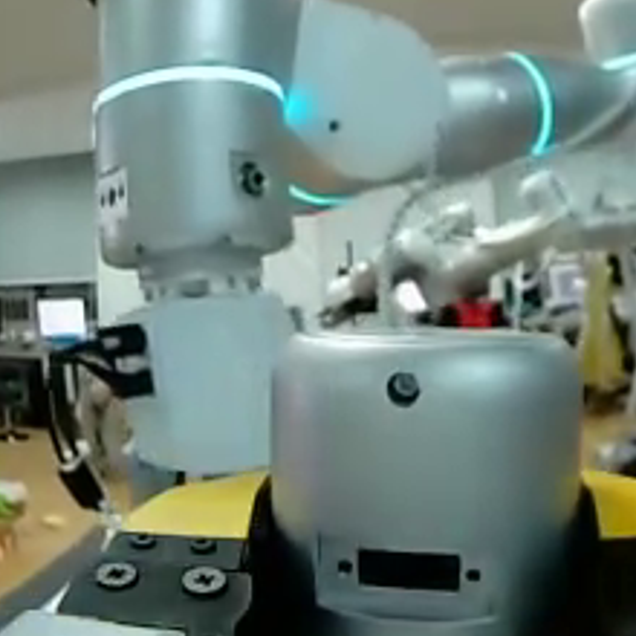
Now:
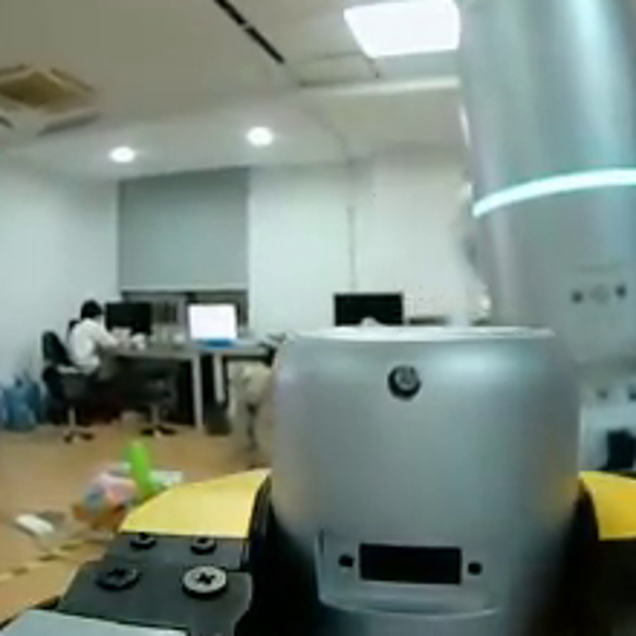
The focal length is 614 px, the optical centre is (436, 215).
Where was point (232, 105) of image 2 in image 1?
[79, 83]
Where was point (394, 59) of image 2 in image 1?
hidden
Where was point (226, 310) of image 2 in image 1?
[75, 305]
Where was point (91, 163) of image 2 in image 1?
out of view
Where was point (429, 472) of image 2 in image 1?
moved
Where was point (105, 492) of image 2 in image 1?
out of view
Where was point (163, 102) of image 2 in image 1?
[8, 80]
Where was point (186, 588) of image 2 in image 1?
on the gripper
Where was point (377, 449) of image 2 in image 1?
moved
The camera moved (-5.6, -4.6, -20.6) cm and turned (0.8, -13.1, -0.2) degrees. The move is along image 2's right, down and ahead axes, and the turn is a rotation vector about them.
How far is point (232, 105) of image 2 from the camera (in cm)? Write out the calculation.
Match in image 1: (79, 83)
Lens distortion: too large to triangulate
Depth by eye ≈ 427.7 cm
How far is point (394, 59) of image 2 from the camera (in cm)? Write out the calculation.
Match in image 1: hidden, so can't triangulate
Depth by eye ≈ 384.5 cm
